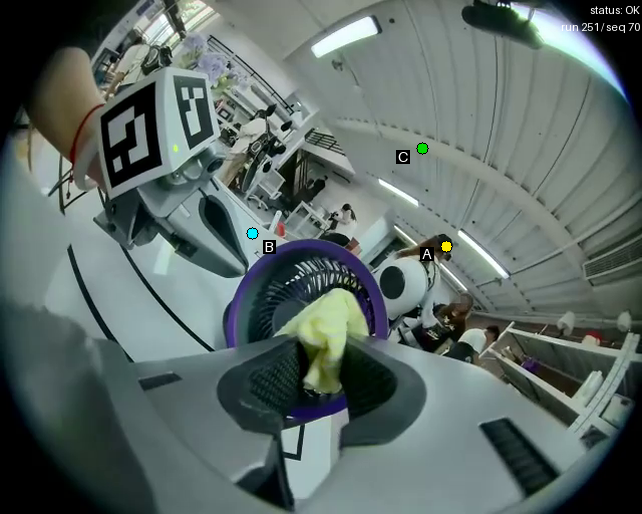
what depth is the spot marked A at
102 cm.

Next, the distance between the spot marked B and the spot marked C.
276 cm.

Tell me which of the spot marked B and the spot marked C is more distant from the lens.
The spot marked C.

